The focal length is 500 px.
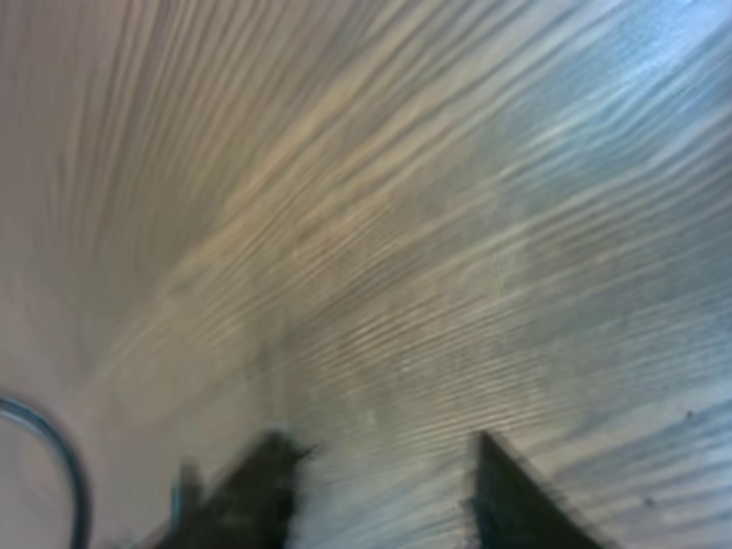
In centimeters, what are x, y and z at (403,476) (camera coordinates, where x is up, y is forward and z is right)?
(-10.4, 25.3, 1.9)

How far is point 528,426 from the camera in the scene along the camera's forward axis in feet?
0.644

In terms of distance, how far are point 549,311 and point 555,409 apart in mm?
41

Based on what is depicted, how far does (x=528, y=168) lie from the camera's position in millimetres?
162

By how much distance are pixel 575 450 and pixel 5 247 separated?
527mm

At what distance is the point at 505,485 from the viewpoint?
0.230 feet

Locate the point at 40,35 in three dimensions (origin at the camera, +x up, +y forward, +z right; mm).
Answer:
(149, 316, -203)

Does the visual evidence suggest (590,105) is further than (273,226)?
No

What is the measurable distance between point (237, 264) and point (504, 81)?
0.174 metres

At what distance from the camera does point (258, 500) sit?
67 mm

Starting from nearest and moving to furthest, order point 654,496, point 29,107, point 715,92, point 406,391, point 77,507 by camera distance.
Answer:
point 715,92
point 654,496
point 406,391
point 29,107
point 77,507

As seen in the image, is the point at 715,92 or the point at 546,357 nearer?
the point at 715,92

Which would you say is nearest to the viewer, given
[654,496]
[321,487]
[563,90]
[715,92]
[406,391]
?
[715,92]

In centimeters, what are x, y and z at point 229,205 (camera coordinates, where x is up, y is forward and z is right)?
(3.6, 26.2, -7.1)

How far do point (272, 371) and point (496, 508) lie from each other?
229 millimetres

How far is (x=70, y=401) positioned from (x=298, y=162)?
455 millimetres

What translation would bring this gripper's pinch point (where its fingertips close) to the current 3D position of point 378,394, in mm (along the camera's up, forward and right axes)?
(-24, 148, 2)

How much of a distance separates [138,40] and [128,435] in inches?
13.83

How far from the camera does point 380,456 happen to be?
10.17 inches

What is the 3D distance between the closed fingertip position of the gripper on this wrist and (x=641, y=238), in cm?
10.7

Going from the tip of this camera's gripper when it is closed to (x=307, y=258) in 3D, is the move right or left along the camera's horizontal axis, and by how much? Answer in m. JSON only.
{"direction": "left", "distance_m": 0.032}

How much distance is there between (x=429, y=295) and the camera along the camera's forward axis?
8.04 inches

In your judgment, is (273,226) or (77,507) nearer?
(273,226)

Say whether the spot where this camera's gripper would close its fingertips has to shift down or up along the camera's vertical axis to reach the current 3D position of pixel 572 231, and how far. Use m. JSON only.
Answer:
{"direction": "up", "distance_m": 0.049}

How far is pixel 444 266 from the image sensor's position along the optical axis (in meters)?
0.195

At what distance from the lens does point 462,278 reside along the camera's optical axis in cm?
19.2

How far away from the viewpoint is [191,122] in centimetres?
25.7
